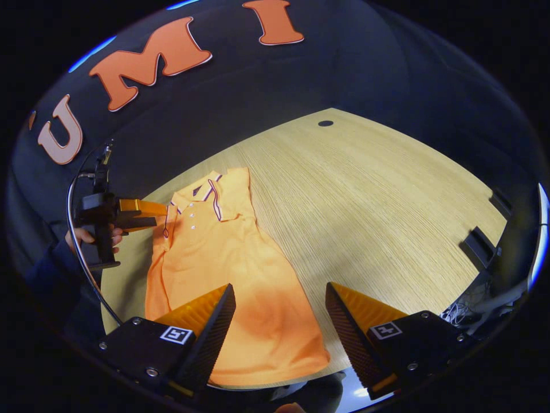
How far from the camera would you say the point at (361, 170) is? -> 13.6 inches
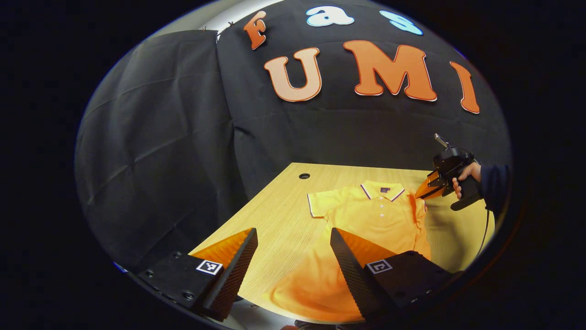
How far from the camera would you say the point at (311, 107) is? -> 26.2 inches
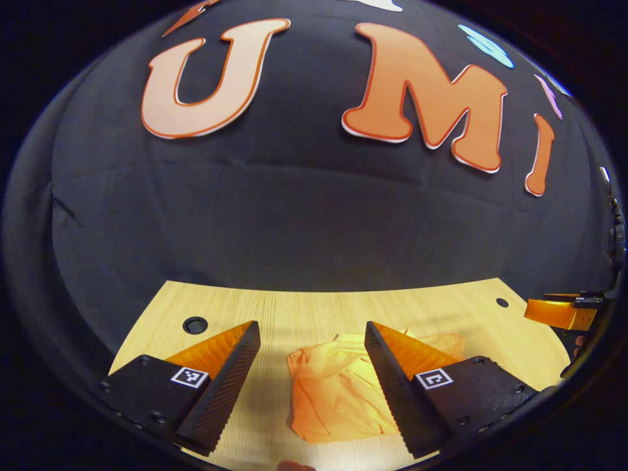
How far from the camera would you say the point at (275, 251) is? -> 16.5 inches
